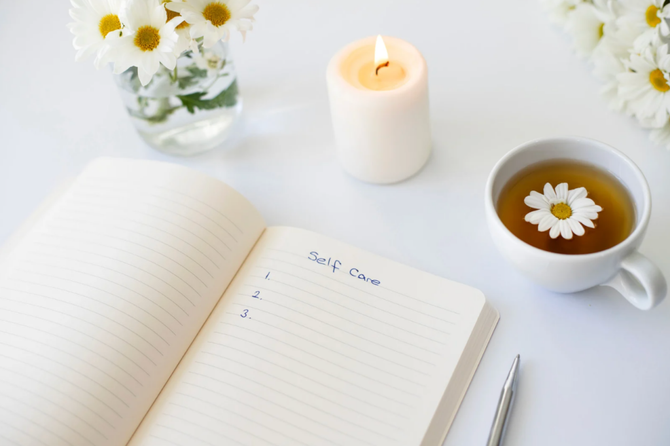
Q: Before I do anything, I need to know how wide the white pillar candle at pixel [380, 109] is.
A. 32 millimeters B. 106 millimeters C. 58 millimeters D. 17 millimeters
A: C. 58 millimeters
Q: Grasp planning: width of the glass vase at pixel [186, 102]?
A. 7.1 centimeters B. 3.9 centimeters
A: A. 7.1 centimeters
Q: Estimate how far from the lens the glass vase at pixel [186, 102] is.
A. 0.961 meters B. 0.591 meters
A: B. 0.591 meters
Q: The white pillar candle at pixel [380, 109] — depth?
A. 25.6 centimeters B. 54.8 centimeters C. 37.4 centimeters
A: B. 54.8 centimeters
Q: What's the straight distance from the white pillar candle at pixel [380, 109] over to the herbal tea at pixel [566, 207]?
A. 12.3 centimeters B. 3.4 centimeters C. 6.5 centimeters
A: A. 12.3 centimeters
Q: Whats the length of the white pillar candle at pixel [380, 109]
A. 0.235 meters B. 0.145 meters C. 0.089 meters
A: C. 0.089 meters
